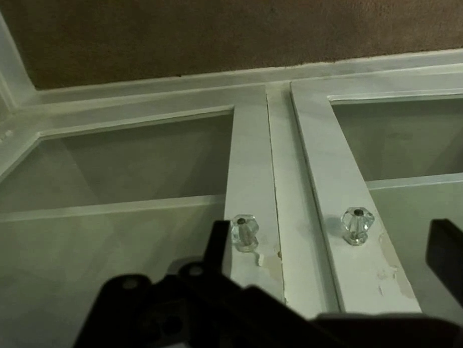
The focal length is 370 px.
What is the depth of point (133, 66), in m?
0.78
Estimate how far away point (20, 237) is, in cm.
51.2
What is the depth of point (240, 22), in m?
0.73
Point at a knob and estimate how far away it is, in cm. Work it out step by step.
Position in the image: (358, 224)
Edge pixels: (348, 242), (362, 207)
Size in pixels = √((362 - 348)² + (242 - 207)²) = 38 px
True size ≈ 3.7 cm
Distance = focal length · true size / size in pixels = 370 · 3.7 / 38 = 36.0 cm
